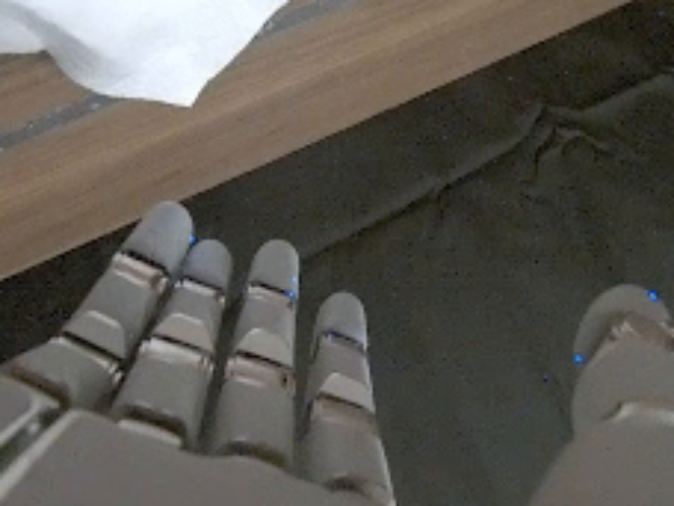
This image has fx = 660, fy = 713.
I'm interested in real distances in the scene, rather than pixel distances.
[request] How much is the distance from the point at (164,241) to the point at (430,474)?
[reply] 46.4 cm
[request] Please determine whether the point at (84,99) is closer to the camera than the point at (509,28).
[reply] yes
[request] What is the depth value of the point at (430,474)?
[reply] 56.3 cm
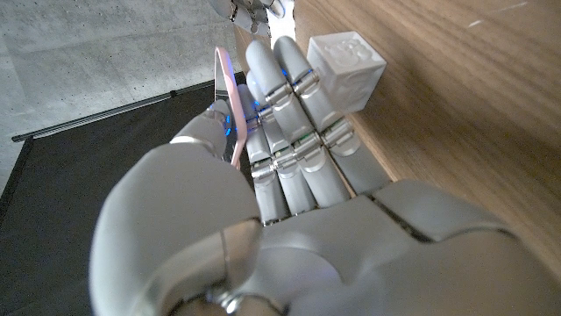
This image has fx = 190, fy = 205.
[request] How much is the distance from the point at (330,64) to the point at (312,205)?
[reply] 12.5 cm
[request] Please determine whether the point at (330,64) is closer to the camera than the point at (65,139).
[reply] yes
[request] What is the depth value of the point at (312,205)?
[reply] 9.8 cm
